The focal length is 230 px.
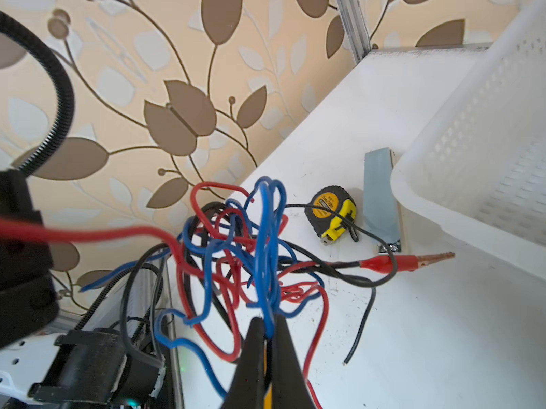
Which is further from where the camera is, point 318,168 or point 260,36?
point 260,36

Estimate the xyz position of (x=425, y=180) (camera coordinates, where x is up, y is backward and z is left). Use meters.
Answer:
(0.022, -0.227, -0.147)

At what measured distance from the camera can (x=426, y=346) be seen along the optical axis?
22.7 centimetres

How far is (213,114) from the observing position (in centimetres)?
53.5

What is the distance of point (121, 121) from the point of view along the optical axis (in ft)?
1.511

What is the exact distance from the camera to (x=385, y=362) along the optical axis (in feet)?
0.779

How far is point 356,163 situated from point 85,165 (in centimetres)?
53.7

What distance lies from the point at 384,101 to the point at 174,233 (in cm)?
58.0

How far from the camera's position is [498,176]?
264mm

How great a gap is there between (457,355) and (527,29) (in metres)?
0.309

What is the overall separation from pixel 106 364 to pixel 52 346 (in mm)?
69

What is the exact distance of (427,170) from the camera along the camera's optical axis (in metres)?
0.228

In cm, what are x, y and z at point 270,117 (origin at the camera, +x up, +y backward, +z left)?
(21.8, -60.5, 0.7)

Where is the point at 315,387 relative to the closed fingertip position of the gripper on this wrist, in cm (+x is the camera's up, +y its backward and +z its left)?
(-13.9, -16.2, -5.0)

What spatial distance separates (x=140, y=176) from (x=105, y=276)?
27.4 cm

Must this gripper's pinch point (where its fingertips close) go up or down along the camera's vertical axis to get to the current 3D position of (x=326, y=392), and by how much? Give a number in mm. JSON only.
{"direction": "down", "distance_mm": 139}

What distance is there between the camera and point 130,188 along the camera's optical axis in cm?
52.4

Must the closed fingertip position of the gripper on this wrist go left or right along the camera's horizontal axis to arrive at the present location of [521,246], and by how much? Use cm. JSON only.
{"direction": "right", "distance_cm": 15.9}

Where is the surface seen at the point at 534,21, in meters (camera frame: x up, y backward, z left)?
(0.175, -0.236, -0.266)

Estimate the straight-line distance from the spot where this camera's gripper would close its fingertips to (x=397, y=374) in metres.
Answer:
0.208

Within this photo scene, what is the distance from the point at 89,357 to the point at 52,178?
1.165 ft

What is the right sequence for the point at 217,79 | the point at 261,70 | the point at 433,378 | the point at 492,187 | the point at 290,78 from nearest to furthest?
the point at 433,378
the point at 492,187
the point at 217,79
the point at 261,70
the point at 290,78

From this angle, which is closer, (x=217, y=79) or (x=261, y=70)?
(x=217, y=79)

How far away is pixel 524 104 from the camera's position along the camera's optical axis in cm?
26.2

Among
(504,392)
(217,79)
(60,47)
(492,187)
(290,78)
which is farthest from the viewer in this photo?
(290,78)

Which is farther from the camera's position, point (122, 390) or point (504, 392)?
point (122, 390)

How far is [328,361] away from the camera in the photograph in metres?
0.265
